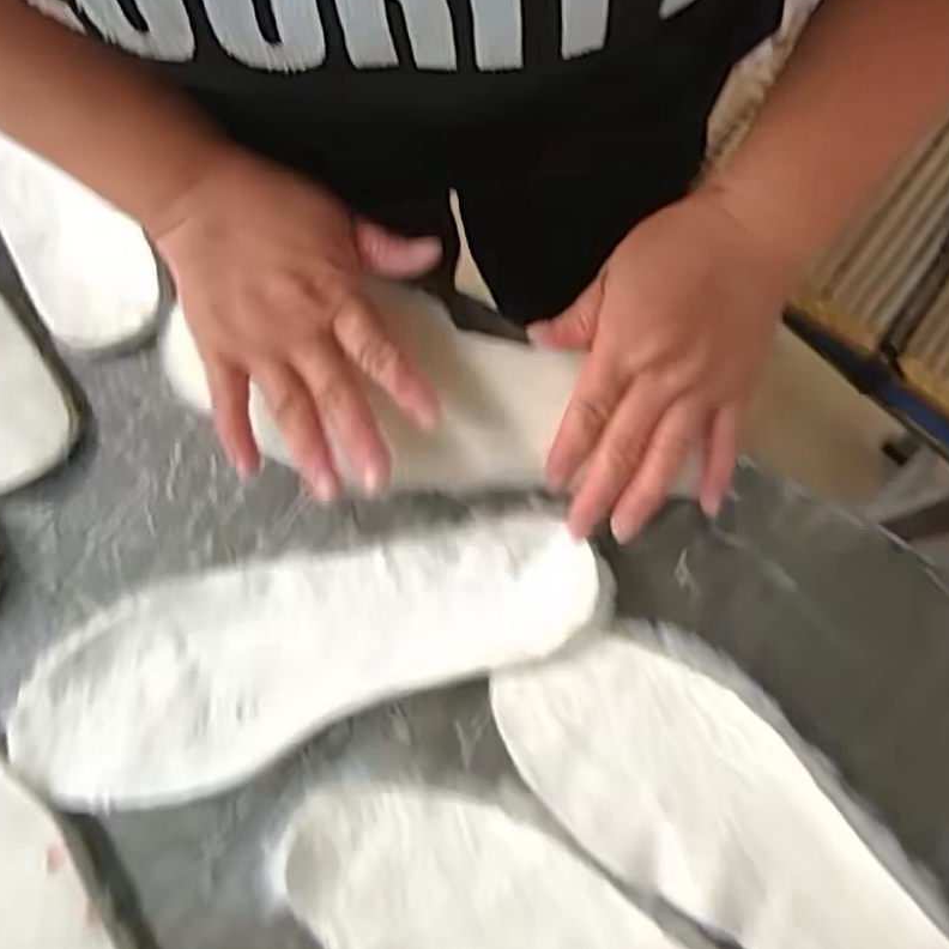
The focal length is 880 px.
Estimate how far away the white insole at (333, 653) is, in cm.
41.1
